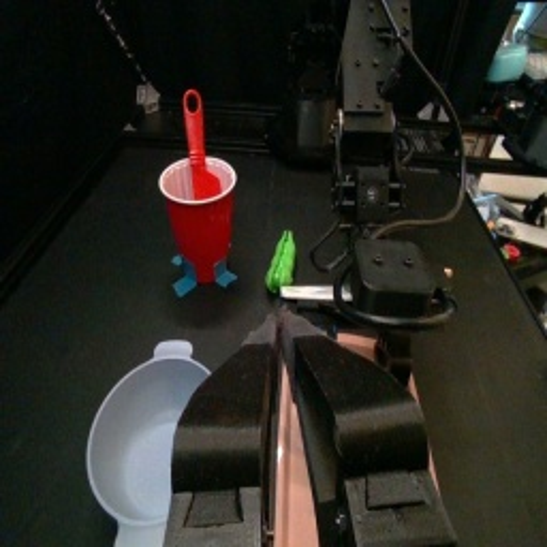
(1) Between pixel 473,439 and pixel 48,490, what's the distance, in centimeters?
Solution: Roughly 44.5cm.
(2) Compute the depth of the pale blue bowl in camera coordinates. (in centimeters)
Solution: That's 34.7cm.
(3) How far from pixel 206,22 is pixel 163,486, in centimeters?
Solution: 81.9cm
